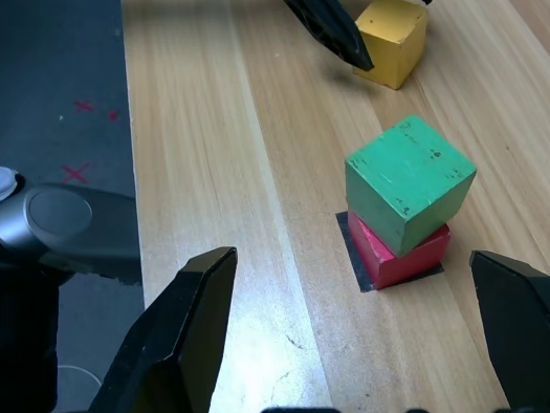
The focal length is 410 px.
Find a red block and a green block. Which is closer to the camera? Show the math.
Red block: at (386, 268), depth ≈ 21.0 cm
Green block: at (410, 180), depth ≈ 17.3 cm
Depths: 17.3 < 21.0
Closer to the camera: green block
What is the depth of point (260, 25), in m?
0.346
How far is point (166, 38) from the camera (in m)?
0.347
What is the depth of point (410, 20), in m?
0.277
